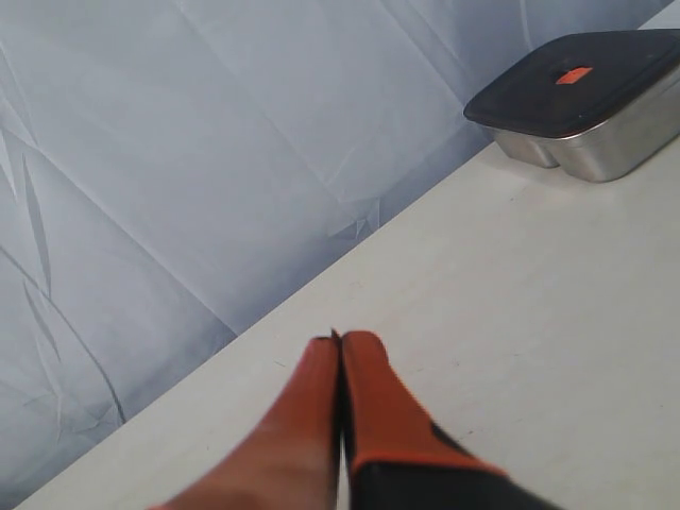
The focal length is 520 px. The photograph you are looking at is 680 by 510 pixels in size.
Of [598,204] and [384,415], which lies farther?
[598,204]

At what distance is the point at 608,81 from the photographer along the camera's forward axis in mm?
449

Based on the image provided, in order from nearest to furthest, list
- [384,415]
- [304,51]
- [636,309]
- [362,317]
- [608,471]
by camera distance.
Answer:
[384,415]
[608,471]
[636,309]
[362,317]
[304,51]

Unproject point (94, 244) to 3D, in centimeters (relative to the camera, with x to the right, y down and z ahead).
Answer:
(-31.4, 1.5, 67.7)

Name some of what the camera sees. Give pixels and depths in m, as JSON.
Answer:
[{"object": "dark lid", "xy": [531, 96], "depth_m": 0.526}, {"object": "metal container", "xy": [606, 139], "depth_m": 0.430}]

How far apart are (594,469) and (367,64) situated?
1.658 ft

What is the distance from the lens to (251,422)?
20.60 inches

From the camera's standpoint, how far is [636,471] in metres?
0.268

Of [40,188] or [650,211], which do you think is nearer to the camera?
[650,211]

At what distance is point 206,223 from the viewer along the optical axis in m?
0.692

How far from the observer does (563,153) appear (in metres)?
0.466

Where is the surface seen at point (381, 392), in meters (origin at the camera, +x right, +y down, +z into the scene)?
(0.007, 0.027, 0.089)

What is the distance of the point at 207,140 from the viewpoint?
25.53 inches

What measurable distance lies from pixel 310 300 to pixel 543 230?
29.3 cm

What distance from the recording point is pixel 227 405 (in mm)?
578

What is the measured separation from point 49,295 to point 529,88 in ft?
2.094

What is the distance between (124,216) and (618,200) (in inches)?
21.82

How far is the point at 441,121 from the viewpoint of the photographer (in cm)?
69.6
